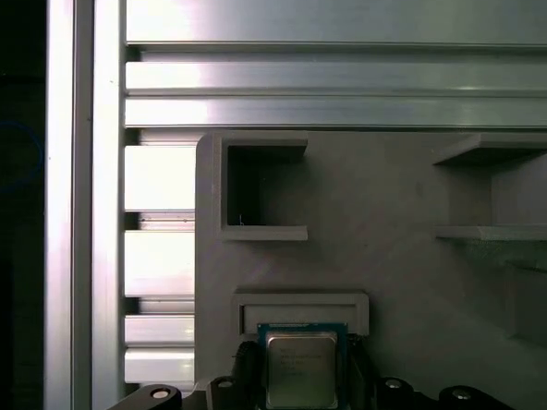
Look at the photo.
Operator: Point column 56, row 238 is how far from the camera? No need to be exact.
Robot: The depth is 17 cm.
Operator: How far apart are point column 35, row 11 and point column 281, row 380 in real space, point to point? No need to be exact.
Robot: Best guess: 128 cm.
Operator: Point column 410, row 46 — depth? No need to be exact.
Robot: Approximately 17 cm.
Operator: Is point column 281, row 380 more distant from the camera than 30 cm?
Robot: no
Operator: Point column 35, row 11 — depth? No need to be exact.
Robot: That's 104 cm.
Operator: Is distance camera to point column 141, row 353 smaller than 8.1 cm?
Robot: no
